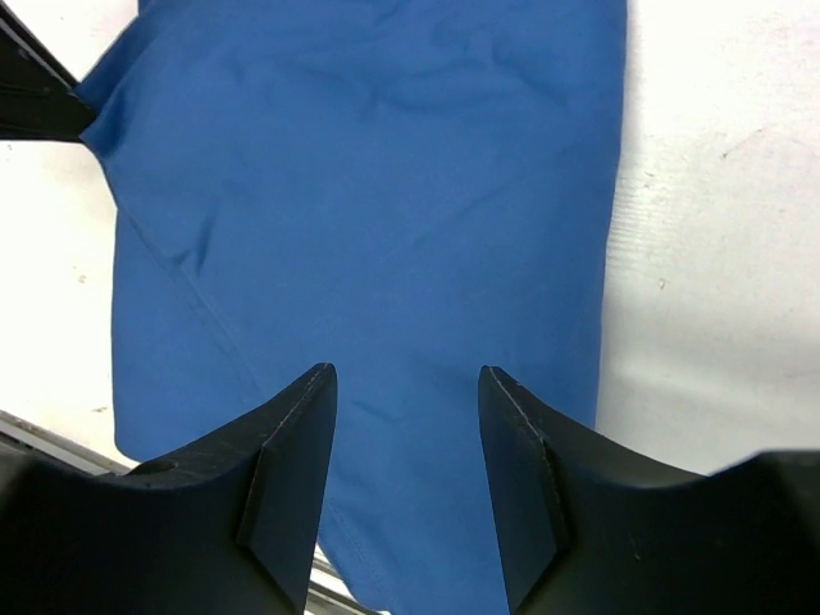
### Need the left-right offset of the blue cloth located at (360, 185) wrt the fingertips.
2.1 centimeters to the left.

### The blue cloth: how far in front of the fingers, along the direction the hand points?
~13.3 centimeters.

